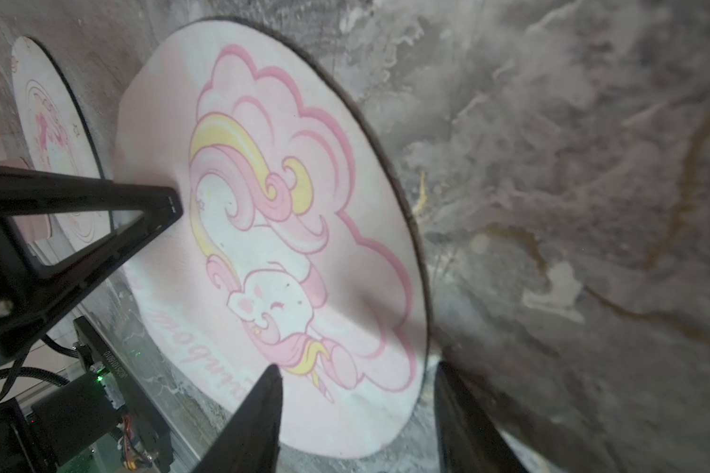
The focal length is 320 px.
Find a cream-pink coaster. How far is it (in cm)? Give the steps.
Location: (280, 277)
Endpoints: (182, 29), (346, 457)
Span in the image = √((346 − 182)² + (457 − 29)²) = 458 px
Real span ≈ 17.9 cm
Depth = focal length × real span / span in the image = 320 × 17.9 / 458 = 12.5 cm
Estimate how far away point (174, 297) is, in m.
0.197
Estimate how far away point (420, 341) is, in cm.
9.9
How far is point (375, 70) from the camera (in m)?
0.083
